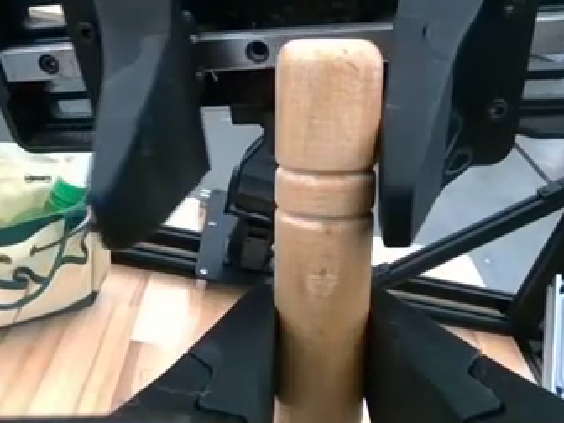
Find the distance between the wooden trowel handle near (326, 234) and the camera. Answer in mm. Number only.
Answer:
88
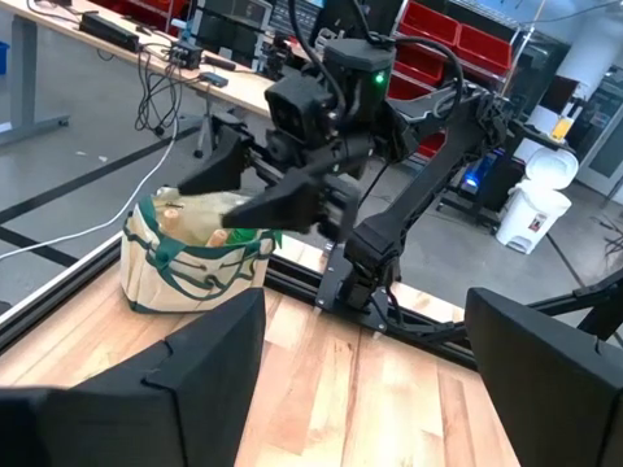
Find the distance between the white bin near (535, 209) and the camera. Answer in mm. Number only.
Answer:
3446
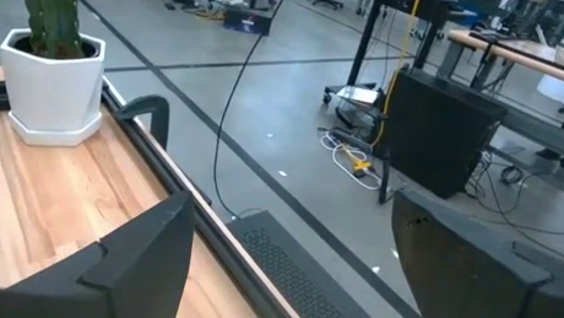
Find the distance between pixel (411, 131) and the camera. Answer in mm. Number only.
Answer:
2327
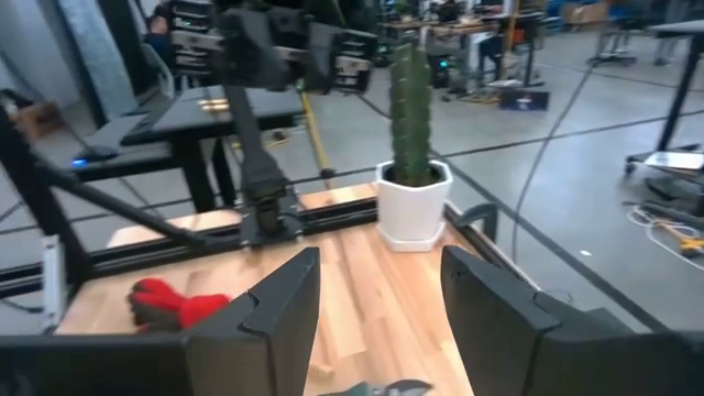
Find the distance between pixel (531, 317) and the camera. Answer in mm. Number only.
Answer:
64
